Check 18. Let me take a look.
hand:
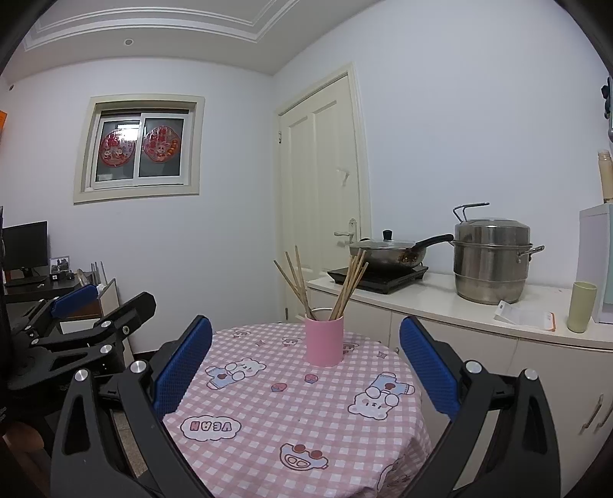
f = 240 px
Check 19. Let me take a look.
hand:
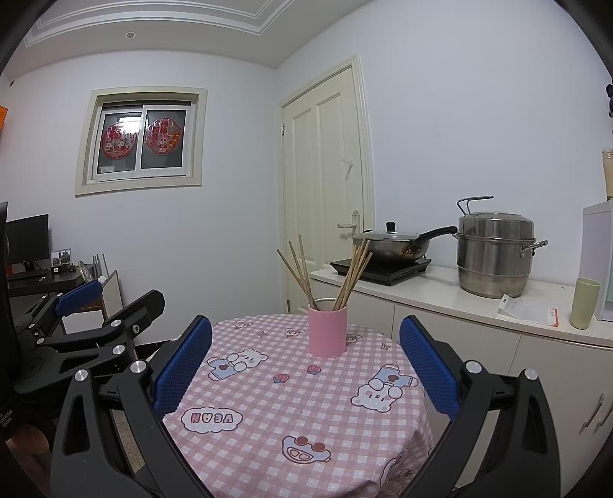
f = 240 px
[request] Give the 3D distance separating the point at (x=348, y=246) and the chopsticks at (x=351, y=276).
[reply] 96.2 cm
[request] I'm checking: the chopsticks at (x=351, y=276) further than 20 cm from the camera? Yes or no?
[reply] Yes
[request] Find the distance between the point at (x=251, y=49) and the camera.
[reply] 151.3 cm
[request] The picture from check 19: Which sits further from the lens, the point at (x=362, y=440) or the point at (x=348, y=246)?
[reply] The point at (x=348, y=246)
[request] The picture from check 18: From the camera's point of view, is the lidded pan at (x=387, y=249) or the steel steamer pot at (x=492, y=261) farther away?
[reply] The lidded pan
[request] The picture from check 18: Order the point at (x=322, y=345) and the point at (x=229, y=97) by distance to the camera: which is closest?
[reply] The point at (x=322, y=345)
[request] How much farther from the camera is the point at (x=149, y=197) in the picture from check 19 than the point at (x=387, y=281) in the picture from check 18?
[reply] 68.5 cm
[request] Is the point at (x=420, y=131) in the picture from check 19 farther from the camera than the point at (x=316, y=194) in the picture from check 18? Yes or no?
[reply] No
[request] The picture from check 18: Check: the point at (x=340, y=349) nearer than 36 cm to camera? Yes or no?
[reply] No
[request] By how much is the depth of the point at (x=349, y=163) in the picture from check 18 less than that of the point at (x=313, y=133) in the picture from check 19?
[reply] 23.9 cm
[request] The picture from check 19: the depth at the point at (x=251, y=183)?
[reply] 186.9 cm
